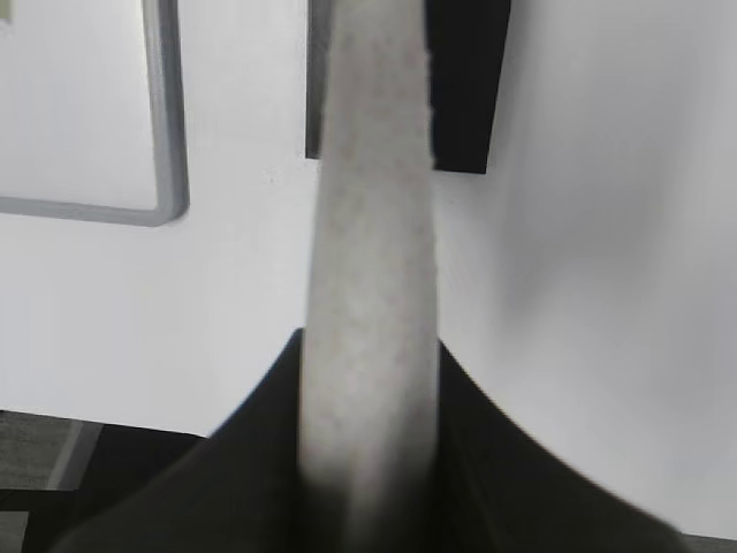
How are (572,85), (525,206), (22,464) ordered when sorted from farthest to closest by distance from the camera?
1. (22,464)
2. (525,206)
3. (572,85)

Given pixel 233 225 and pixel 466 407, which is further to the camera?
pixel 233 225

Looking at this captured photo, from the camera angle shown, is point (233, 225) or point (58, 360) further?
point (58, 360)

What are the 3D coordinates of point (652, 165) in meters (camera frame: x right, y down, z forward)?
(0.117, -0.038, 0.237)

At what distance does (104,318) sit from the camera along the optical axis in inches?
11.40

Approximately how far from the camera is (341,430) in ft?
0.279

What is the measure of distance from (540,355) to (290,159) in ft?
0.498

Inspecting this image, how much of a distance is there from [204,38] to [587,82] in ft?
0.511

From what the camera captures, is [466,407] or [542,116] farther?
[542,116]

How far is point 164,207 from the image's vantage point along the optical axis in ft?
0.841

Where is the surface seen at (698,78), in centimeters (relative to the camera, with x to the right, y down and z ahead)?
(12.8, -6.9, 22.3)

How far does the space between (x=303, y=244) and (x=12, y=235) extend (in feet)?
0.466

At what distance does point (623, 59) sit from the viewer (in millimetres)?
222

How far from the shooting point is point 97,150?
25.0 centimetres

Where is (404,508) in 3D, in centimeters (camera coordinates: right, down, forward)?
(0.5, 3.8, 8.5)

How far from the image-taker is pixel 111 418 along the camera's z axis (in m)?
0.315

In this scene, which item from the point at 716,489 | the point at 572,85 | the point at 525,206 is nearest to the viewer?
the point at 572,85

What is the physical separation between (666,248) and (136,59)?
23.9 centimetres

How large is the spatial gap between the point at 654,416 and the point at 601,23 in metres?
0.190

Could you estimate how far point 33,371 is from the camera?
0.306m

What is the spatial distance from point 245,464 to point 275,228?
196mm

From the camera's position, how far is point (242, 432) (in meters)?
0.081

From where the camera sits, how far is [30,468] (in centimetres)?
114.9
